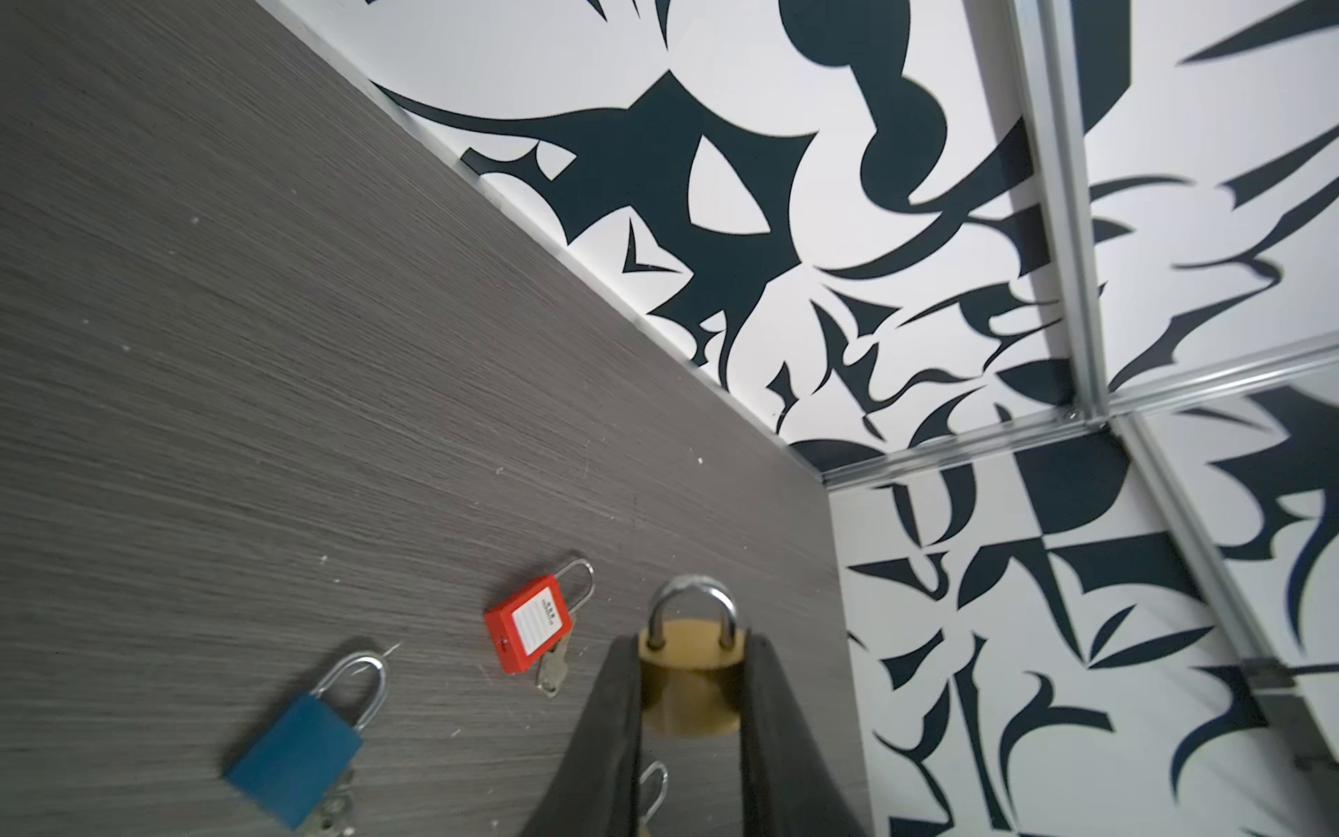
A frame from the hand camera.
> If the brass padlock near [690, 649] got shoved away from the silver U-shackle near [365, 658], would it move to the right from the camera's view?
yes
> Would taping a card over the left half of the image leave the silver U-shackle mostly uncovered?
no
> Taking horizontal pixel position as a number rising toward the right, does the brass padlock near [690, 649] score lower than the dark padlock near [295, 759]?
no
> For the silver U-shackle and the brass padlock near [690, 649] to be equally far from the camera by moving only the brass padlock near [690, 649], should the brass padlock near [690, 649] go away from the camera or toward the camera?
away from the camera
